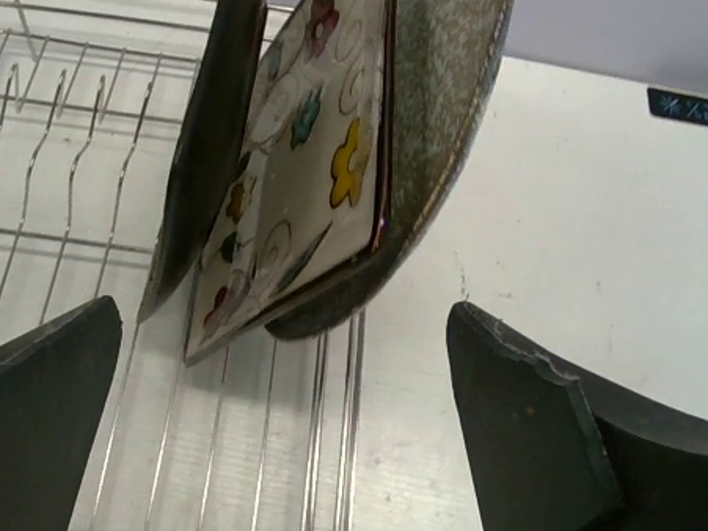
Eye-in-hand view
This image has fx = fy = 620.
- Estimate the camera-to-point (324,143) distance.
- Approx. 30 centimeters.
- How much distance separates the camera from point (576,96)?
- Approx. 55 centimeters.
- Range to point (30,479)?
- Approx. 10 centimeters.
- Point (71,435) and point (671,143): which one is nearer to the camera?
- Point (71,435).
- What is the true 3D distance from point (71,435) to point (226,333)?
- Approx. 20 centimeters.
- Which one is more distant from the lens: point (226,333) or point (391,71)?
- Point (226,333).
